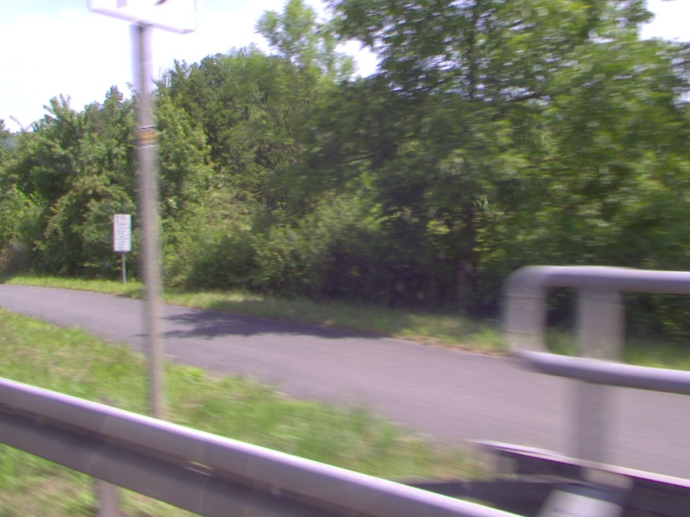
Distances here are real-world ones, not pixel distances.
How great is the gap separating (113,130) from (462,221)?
57.4 ft

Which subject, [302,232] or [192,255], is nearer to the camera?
[302,232]

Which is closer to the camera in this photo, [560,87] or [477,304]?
[560,87]

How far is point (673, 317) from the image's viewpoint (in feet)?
24.7

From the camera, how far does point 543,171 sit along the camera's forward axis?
920 cm

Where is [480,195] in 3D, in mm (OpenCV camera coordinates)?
(1690, -764, 7334)

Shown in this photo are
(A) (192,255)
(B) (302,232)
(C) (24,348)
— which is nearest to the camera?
(C) (24,348)

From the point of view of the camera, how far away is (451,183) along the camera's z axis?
9.02 meters

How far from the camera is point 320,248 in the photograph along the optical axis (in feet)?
37.8

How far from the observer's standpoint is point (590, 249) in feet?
24.3

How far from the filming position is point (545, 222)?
7.17 m

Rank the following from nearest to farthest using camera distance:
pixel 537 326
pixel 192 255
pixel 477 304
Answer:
pixel 537 326
pixel 477 304
pixel 192 255

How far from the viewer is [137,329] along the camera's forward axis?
8.71m

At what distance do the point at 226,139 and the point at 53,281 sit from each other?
21131 millimetres

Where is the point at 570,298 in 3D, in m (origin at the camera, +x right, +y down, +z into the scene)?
(2.93, 0.50, 7.60)

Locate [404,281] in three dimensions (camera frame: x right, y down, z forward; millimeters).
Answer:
(1005, 363, 10004)

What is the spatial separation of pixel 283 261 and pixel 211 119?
28.2 metres

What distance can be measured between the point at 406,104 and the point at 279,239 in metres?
4.79

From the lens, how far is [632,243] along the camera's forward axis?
22.6 ft

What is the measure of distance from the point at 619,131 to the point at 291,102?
7.48m

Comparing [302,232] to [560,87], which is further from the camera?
[302,232]

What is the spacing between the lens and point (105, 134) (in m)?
22.8

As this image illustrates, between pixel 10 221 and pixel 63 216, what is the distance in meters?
8.61
